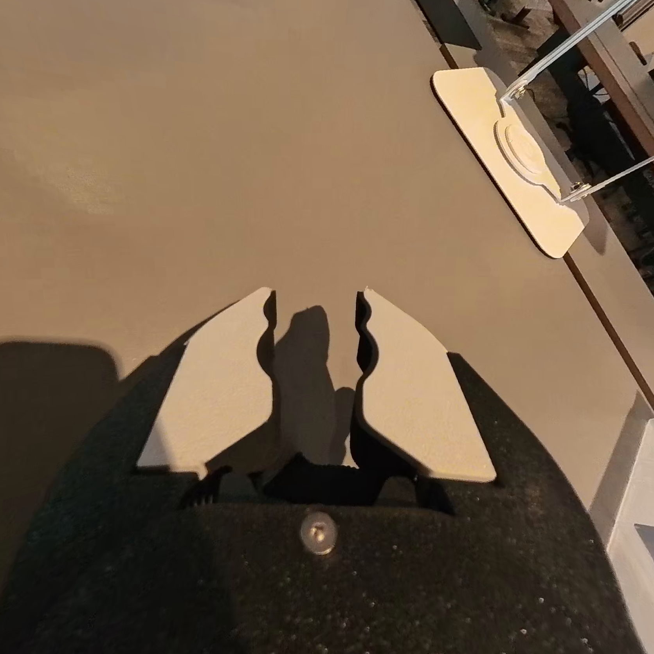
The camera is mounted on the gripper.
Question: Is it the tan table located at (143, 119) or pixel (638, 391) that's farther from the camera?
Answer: Pixel (638, 391).

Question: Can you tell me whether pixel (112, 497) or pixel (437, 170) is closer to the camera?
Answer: Pixel (112, 497).

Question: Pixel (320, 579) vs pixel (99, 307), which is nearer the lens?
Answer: Pixel (320, 579).

